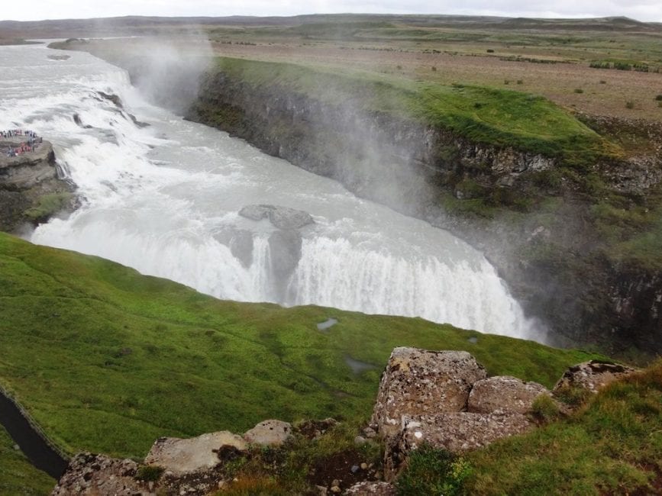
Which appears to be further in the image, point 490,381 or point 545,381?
point 545,381

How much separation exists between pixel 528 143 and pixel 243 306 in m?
33.0

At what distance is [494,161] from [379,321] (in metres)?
24.9

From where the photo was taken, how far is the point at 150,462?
514 inches

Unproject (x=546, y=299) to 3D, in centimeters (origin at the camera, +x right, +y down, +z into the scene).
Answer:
(1890, 452, 4092)

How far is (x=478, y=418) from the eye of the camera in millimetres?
12263

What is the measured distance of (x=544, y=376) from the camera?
98.5ft

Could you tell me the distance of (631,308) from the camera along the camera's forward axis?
1457 inches

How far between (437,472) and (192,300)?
26.9m

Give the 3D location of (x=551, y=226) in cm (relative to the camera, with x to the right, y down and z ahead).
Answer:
(2057, -203, 4345)

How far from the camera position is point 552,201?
44.5 metres

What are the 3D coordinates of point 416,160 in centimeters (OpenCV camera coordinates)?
(1014, -1037, 5530)

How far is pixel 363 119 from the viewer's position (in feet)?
200

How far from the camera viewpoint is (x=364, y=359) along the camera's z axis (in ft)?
97.2

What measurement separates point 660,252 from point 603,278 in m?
4.54

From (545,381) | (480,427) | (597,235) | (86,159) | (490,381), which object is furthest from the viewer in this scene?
(86,159)

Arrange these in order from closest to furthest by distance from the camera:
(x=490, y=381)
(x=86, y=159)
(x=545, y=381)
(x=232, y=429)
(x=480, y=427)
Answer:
(x=480, y=427), (x=490, y=381), (x=232, y=429), (x=545, y=381), (x=86, y=159)

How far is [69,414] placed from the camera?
2090cm

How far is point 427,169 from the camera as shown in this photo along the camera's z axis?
177ft

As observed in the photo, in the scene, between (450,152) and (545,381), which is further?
(450,152)

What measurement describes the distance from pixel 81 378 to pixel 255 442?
14.1 meters

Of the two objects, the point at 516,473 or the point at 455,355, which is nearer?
the point at 516,473

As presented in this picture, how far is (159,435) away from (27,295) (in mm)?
15136
